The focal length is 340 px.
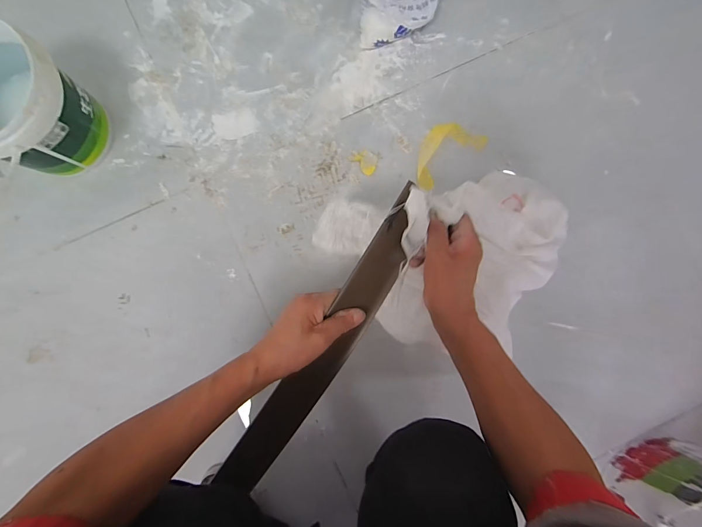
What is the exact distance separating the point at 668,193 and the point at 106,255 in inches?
43.91

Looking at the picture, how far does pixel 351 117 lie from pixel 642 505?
839mm

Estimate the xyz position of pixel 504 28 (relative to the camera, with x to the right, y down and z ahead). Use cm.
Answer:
(31.8, -48.7, 69.4)

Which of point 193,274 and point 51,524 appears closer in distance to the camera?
point 51,524

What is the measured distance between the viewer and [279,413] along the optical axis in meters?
0.41

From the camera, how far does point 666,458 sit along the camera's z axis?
573 mm

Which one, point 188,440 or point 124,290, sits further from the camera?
point 124,290

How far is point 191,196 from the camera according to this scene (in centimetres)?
65.9

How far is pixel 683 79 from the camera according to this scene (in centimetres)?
65.9

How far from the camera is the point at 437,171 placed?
0.65 m

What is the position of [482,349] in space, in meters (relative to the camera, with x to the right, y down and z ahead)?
(0.137, 0.089, 0.348)

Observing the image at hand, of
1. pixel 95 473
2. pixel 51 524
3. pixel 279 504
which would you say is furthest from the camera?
pixel 279 504

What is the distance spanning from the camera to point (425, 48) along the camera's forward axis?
0.69m

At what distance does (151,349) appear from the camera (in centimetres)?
64.6

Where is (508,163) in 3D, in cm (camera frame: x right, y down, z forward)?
(30.6, -19.5, 65.3)

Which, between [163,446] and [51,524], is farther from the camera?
[163,446]

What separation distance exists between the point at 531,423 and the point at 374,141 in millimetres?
542

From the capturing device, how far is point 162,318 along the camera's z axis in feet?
2.11

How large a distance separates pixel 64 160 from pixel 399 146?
2.001ft

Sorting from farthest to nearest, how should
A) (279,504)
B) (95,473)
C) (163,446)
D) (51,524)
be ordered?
(279,504), (163,446), (95,473), (51,524)

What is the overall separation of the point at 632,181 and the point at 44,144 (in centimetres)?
108.4

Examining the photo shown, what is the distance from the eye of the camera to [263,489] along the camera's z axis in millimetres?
631

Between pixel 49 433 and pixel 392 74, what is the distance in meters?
0.99
